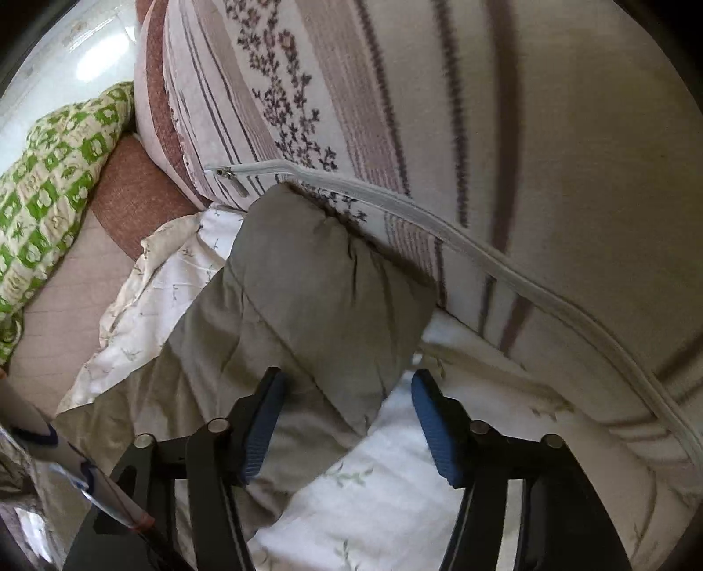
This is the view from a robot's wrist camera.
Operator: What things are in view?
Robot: A large zippered cushion, a grey-green fabric item, a white sheet, a green and white fabric item and a black gripper with blue pads.
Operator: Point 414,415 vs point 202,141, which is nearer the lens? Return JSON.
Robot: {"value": "point 414,415"}
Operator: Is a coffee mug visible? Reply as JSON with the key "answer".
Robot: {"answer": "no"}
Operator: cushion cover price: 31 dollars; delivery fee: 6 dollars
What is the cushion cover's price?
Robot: 31 dollars
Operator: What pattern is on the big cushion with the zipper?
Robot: stripes and small flowers
